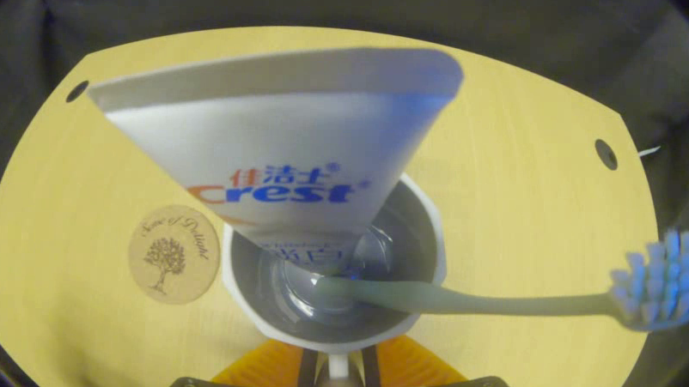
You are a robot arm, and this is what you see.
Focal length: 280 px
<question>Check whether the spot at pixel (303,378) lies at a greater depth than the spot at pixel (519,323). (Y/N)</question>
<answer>N</answer>
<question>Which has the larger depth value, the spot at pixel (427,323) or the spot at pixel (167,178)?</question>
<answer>The spot at pixel (167,178) is further.</answer>
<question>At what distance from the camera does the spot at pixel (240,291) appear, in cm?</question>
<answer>I'd estimate 8.2 cm.</answer>
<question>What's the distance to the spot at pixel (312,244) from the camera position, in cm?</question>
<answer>Roughly 7.8 cm.</answer>
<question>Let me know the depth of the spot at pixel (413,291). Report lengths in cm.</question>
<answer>8.1 cm, roughly.</answer>
